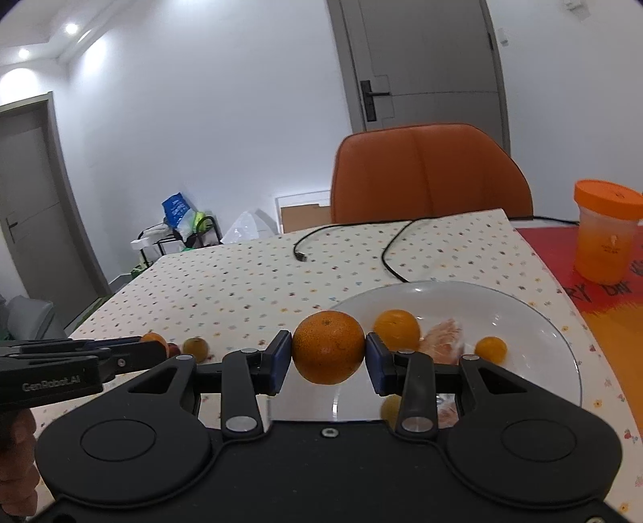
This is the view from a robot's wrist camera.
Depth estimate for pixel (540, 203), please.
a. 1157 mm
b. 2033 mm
a

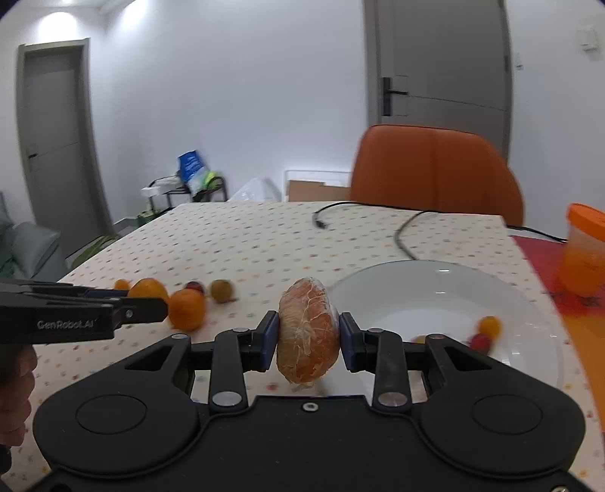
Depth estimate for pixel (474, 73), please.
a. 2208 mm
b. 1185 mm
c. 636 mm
b

